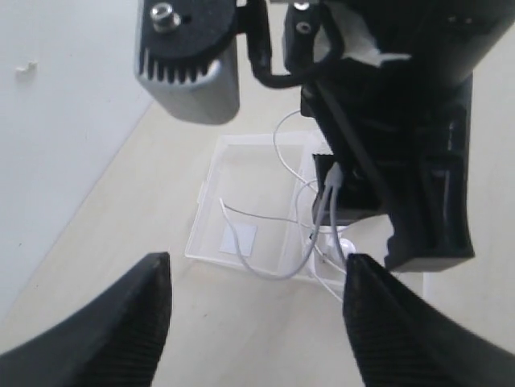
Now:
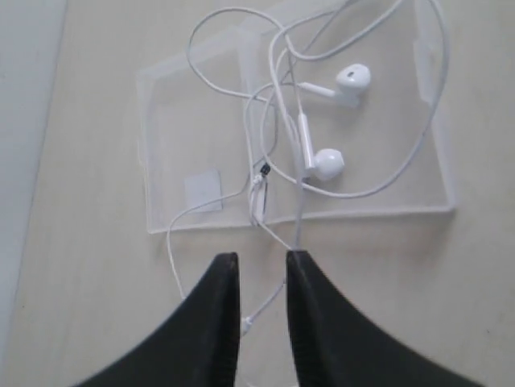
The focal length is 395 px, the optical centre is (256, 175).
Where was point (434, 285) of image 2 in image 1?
hidden
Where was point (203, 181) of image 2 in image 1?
[242, 231]
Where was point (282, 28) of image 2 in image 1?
hidden
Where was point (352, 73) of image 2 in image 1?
hidden
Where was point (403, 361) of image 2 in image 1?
on the gripper
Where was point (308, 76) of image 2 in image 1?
hidden
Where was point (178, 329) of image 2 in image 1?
on the gripper
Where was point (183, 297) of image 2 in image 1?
on the gripper
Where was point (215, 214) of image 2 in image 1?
[243, 258]
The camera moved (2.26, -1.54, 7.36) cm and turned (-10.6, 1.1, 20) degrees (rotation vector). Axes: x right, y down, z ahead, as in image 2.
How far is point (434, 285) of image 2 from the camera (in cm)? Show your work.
Match in image 1: hidden, so can't triangulate
Estimated depth ≈ 17.5 cm
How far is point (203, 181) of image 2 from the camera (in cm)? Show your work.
Match in image 1: (242, 231)
Lens distortion: small
Corrected for the turn = (242, 231) rotated by (10.6, -1.1, -20) degrees = (242, 162)
Shift in x = 242 - 203 = 39 px
Pixels from centre = 242 - 256 = -14 px
Depth = (focal length × move right - pixels from centre × move ahead) / shift = (395 × 2.26 - (-14) × 7.36) / 39 = (892.7 - (-103.04)) / 39 = 995.74 / 39 = 25.5 cm
